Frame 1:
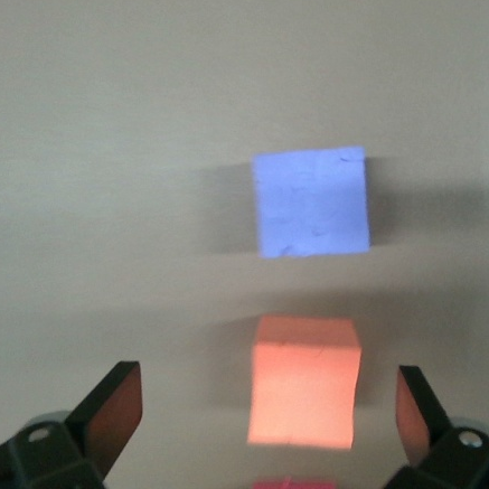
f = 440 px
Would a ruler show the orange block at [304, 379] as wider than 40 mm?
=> Yes
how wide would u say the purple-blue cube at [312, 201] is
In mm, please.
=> 61 mm
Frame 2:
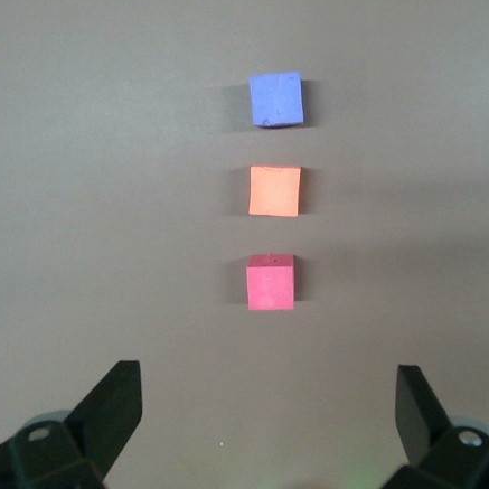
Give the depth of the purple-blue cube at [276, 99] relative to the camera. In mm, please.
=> 520 mm
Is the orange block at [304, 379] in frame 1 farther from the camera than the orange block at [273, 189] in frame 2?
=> No
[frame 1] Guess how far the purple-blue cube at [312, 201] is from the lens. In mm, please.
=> 241 mm
